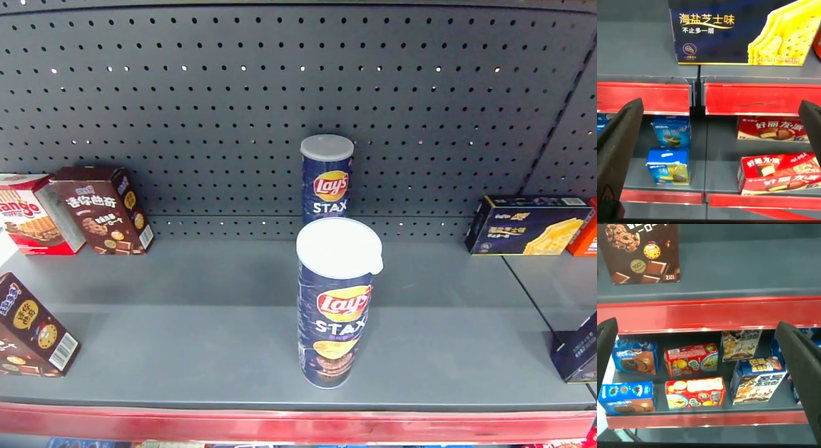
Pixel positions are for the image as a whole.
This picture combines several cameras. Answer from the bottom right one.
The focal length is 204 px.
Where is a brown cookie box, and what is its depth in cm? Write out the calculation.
Location: (639, 252)
Opposite edges: (603, 254), (678, 254)
Apparent size = 678 - 603 = 75 px
True size ~ 8.6 cm
Distance from the camera = focal length * true size / apparent size = 204 * 8.6 / 75 = 23.4 cm
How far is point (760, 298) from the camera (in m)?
0.239
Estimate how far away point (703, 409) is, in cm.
51.5
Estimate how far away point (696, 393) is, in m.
0.474
